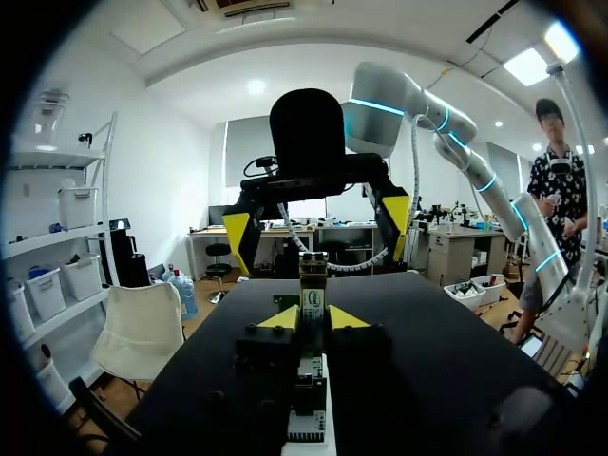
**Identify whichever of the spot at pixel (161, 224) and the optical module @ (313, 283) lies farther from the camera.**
spot at pixel (161, 224)

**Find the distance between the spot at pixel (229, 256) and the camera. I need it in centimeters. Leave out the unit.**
304.9

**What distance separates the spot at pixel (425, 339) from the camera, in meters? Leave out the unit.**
0.321

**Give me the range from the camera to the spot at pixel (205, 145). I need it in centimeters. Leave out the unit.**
284.4

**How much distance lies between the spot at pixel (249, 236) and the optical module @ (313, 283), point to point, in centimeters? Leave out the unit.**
5.8

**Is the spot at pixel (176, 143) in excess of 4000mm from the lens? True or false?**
false

